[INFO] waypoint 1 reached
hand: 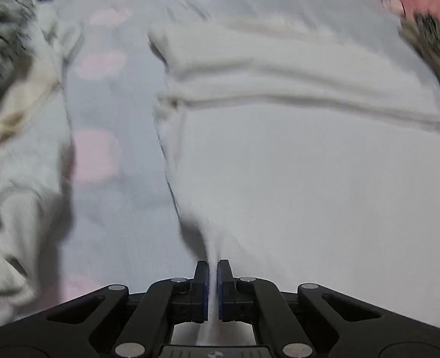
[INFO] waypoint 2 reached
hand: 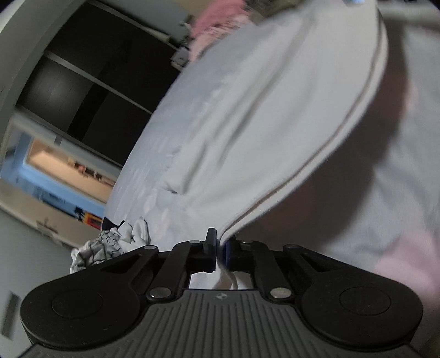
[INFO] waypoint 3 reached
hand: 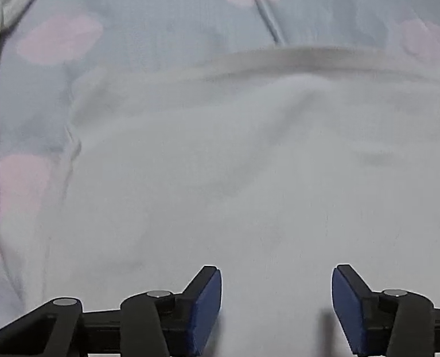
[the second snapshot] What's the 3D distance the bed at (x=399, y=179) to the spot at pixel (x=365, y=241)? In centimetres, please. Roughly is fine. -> 6 cm.
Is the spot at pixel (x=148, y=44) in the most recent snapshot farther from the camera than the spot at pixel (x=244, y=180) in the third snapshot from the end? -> Yes.
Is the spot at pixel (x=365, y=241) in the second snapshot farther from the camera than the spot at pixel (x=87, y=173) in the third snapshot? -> No.
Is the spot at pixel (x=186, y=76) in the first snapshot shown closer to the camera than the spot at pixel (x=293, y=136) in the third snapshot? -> No.
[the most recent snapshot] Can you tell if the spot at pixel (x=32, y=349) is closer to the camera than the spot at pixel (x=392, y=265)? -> Yes.
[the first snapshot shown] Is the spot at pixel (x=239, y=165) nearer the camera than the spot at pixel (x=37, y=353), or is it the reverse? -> The spot at pixel (x=37, y=353).
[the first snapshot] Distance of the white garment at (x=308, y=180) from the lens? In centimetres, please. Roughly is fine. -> 28 cm.
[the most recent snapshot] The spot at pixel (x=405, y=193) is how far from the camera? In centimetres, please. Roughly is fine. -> 24 cm.
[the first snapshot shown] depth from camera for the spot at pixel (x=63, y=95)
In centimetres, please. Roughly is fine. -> 27 cm.
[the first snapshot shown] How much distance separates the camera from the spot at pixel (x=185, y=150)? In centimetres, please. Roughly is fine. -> 27 cm.
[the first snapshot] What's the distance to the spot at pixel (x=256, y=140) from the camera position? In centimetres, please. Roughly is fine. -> 29 cm.
